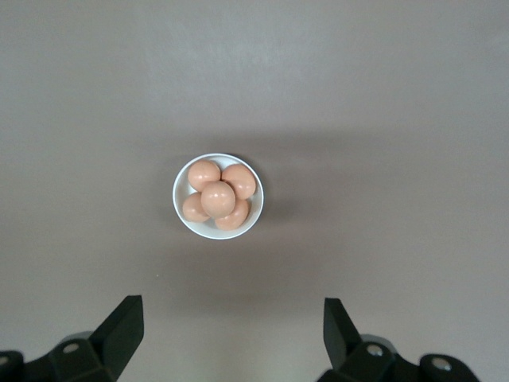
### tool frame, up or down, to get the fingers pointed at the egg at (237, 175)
up

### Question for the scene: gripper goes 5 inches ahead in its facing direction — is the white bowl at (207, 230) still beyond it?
yes

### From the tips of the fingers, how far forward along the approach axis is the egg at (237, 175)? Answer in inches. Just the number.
9

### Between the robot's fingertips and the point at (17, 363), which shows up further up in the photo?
the robot's fingertips

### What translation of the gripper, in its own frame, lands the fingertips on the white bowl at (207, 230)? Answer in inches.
2 left, 1 down, 10 forward

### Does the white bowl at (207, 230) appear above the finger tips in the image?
yes

